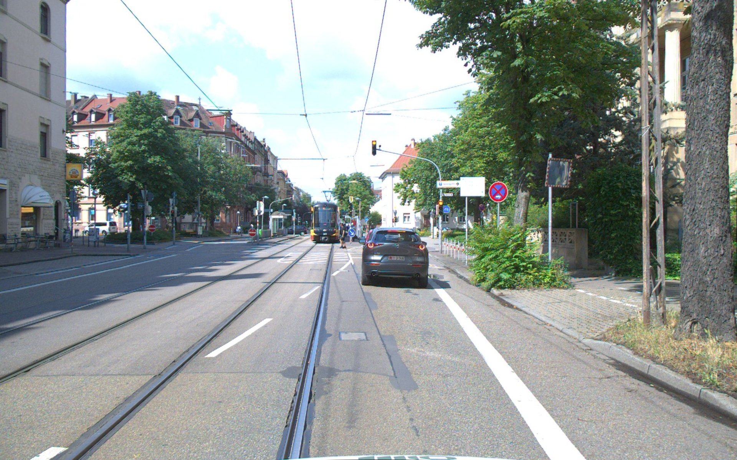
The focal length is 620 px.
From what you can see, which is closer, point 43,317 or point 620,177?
point 43,317

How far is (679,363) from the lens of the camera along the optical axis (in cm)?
692

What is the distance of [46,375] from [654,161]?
26.5ft

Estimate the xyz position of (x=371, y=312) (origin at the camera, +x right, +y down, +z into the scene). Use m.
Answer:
(-0.05, 1.50, 11.31)

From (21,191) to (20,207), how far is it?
0.86m

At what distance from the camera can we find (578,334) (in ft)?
31.6

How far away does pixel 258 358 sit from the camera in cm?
715

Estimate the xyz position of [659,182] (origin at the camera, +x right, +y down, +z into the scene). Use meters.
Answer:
(4.04, -0.59, 8.79)

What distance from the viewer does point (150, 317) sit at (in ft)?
34.2

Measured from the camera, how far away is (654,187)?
28.8 feet

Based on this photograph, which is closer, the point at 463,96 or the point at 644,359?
the point at 644,359

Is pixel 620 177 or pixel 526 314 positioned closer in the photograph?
pixel 526 314

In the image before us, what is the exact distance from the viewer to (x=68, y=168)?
130ft

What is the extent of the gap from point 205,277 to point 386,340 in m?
11.5

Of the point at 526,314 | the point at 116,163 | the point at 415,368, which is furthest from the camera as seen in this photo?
the point at 116,163

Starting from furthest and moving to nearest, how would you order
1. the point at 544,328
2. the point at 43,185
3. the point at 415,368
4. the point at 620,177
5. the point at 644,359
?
the point at 43,185, the point at 620,177, the point at 544,328, the point at 644,359, the point at 415,368

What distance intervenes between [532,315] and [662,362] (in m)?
4.84

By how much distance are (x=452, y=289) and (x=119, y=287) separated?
8.66m

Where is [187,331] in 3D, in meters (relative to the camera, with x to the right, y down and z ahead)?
(-2.72, 1.46, 9.01)

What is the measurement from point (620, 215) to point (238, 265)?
46.2 feet

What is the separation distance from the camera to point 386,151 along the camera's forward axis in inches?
1485

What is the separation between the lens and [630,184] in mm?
18479

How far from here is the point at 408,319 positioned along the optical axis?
10.6m
